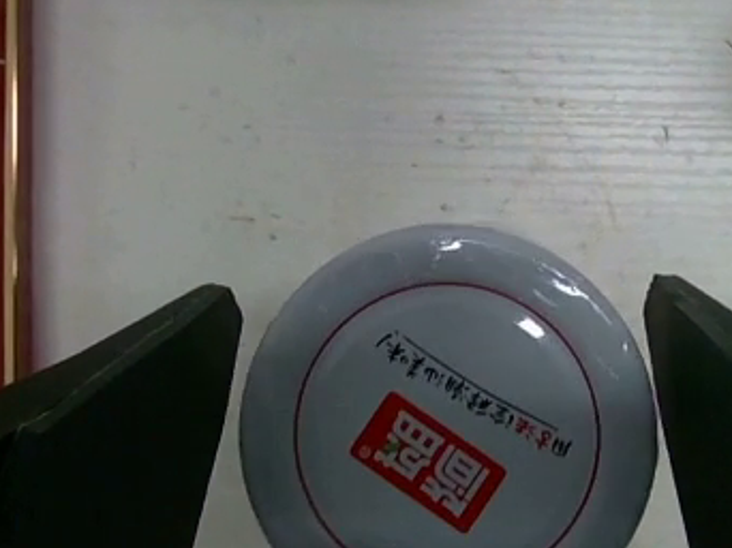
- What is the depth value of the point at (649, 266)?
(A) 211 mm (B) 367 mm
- A
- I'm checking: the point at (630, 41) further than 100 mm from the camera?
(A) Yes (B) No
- A
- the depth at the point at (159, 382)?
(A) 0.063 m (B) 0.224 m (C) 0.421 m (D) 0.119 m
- D
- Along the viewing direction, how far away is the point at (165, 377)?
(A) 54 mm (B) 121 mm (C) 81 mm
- B
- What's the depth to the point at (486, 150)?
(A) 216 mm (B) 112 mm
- A
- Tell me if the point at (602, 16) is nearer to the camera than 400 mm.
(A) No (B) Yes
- B
